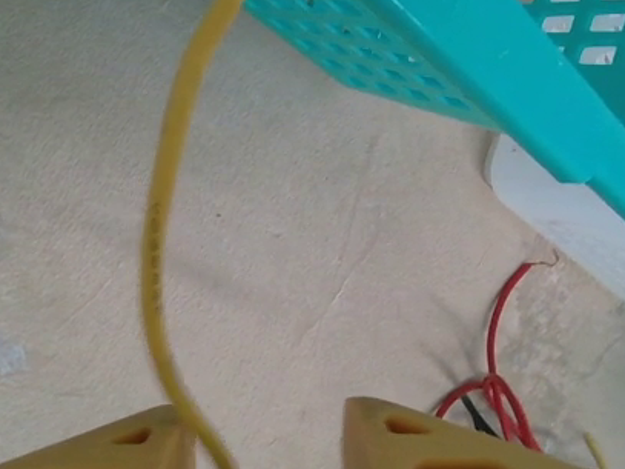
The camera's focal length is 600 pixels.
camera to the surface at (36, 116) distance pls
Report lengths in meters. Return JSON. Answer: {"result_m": 0.145}
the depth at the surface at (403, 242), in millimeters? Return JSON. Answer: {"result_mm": 240}
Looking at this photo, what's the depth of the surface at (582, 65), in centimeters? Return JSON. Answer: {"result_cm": 17.2}
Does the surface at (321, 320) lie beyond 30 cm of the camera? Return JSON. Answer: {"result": false}
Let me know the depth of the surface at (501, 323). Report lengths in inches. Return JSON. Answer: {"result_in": 11.5}
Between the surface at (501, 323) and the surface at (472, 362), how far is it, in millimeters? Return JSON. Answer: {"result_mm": 26}
